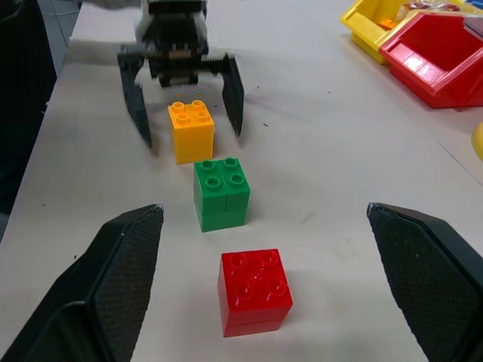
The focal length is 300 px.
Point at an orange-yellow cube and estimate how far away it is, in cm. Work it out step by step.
Pixel: (192, 126)
Endpoints: (170, 133), (213, 129)
Apparent size = √((213 − 170)² + (133 − 129)²) = 43 px
True size ≈ 3.2 cm
Depth = focal length × true size ÷ apparent size = 300 × 3.2 ÷ 43 = 22.3 cm
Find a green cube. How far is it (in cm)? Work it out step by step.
Pixel: (235, 181)
Endpoints: (230, 157), (239, 210)
Apparent size = √((239 − 230)² + (210 − 157)²) = 54 px
True size ≈ 3.5 cm
Depth = focal length × true size ÷ apparent size = 300 × 3.5 ÷ 54 = 19.4 cm
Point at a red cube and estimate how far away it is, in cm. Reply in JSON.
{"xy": [253, 290], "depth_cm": 13.7}
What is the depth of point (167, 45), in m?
0.25
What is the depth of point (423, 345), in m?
0.07
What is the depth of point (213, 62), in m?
0.27
